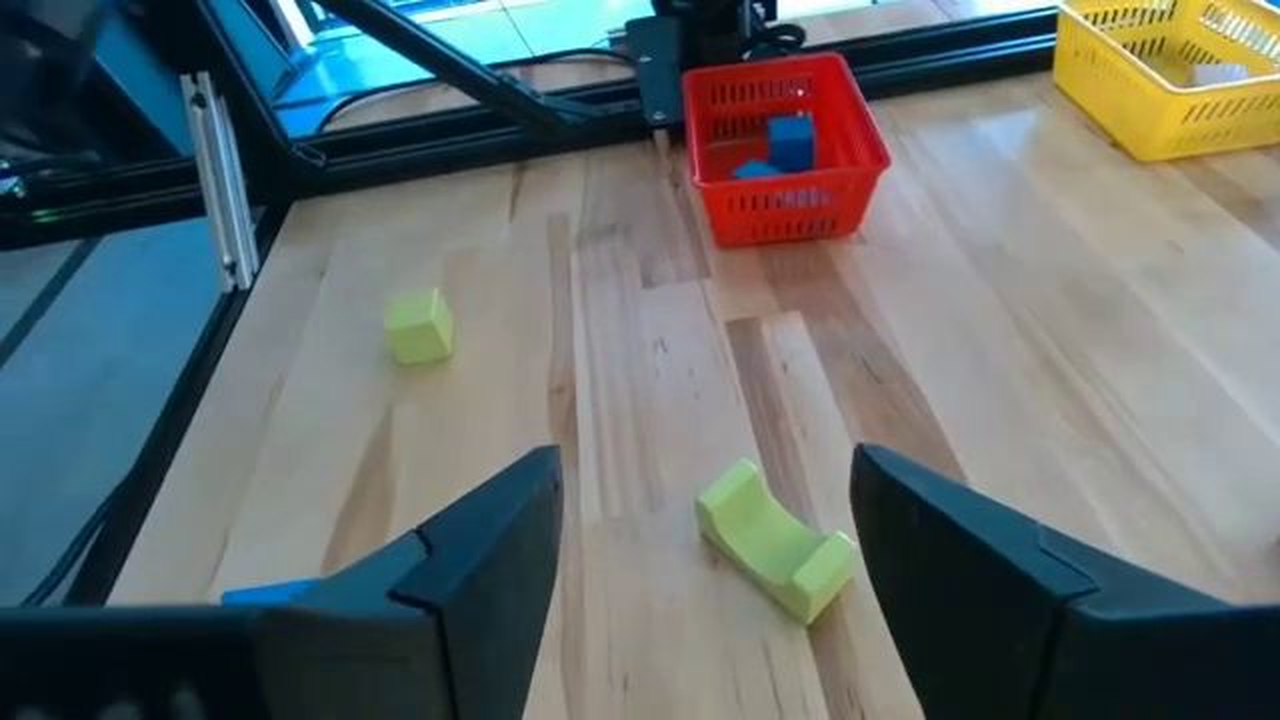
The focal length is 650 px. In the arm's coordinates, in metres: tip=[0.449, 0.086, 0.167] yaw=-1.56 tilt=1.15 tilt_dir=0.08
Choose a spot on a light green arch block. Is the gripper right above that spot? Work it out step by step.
Light green arch block: at (777, 545)
Where the gripper would land: below the image
Error right in the image: about 0.019 m
Error up in the image: about 0.073 m
Image right, in the arm's axes = (cos(yaw), sin(yaw)) = (cos(-1.56), sin(-1.56)) = (0.011, -1.000)
Image up, in the arm's axes = (-sin(yaw), cos(yaw)) = (1.000, 0.011)
Move = error right * image right + error up * image up = 0.019 * (0.011, -1.000) + 0.073 * (1.000, 0.011) = (0.073, -0.018) m
Goal = tip + move = (0.449, 0.086) + (0.073, -0.018) = (0.522, 0.068) m
Length of the move = sqrt(0.073^2 + (-0.018)^2) = 0.075 m
Lined up (within 0.02 m)? 0.075 >= 0.02, so no
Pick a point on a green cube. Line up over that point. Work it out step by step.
Green cube: at (419, 327)
Where the gripper would land: below the image
Error right in the image: about -0.164 m
Error up in the image: about 0.206 m
Image right, in the arm's axes = (cos(yaw), sin(yaw)) = (cos(-1.56), sin(-1.56)) = (0.011, -1.000)
Image up, in the arm's axes = (-sin(yaw), cos(yaw)) = (1.000, 0.011)
Move = error right * image right + error up * image up = -0.164 * (0.011, -1.000) + 0.206 * (1.000, 0.011) = (0.204, 0.166) m
Goal = tip + move = (0.449, 0.086) + (0.204, 0.166) = (0.653, 0.252) m
Length of the move = sqrt(0.204^2 + 0.166^2) = 0.263 m
Lined up already (within 0.02 m)? 0.263 >= 0.02, so no
